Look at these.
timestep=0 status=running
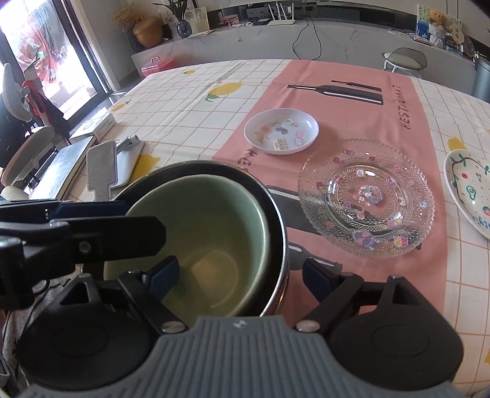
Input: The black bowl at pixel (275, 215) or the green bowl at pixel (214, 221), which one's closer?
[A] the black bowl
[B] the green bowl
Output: A
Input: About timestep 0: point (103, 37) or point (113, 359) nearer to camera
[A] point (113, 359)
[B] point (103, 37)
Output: A
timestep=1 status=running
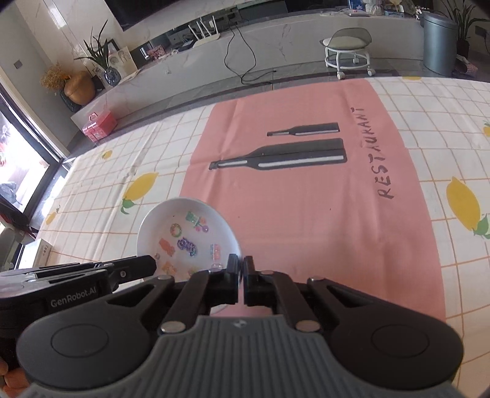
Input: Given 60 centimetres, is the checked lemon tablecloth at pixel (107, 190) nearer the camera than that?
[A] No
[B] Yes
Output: B
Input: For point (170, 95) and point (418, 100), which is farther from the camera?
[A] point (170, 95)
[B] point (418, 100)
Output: A
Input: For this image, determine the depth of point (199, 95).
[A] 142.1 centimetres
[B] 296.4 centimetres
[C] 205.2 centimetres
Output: A
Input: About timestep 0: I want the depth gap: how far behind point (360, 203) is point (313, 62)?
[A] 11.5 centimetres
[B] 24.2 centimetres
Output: B
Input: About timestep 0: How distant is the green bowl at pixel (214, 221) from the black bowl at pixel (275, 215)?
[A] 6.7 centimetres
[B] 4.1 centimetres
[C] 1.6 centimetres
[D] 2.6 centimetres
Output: B
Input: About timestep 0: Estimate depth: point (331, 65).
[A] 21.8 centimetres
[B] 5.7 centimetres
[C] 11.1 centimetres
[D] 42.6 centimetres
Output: D
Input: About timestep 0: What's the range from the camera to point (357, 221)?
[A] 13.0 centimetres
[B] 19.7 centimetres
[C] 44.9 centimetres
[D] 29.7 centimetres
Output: B
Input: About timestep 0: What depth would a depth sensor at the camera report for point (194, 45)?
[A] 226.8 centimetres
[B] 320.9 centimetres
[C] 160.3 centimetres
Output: C
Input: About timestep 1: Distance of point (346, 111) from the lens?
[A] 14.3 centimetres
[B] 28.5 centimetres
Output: B
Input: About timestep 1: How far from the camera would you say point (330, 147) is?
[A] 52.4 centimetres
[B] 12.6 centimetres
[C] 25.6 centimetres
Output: C
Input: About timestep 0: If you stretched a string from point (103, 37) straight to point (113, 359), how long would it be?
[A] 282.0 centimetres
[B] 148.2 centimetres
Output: A
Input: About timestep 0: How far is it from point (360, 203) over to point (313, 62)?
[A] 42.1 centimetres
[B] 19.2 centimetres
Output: A
